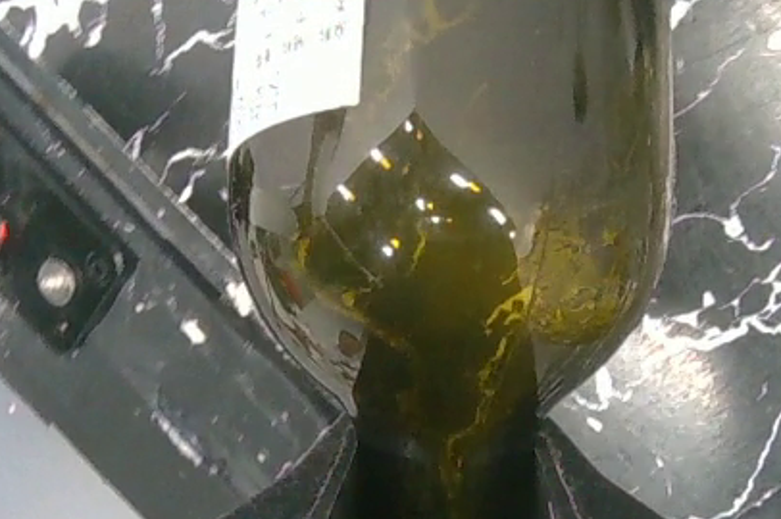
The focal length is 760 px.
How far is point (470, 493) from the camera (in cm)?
11.6
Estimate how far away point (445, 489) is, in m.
0.12
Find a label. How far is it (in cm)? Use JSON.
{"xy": [299, 22], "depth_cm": 10.4}
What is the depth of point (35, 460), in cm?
39.1
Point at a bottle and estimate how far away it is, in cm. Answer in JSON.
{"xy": [453, 162], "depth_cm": 10.0}
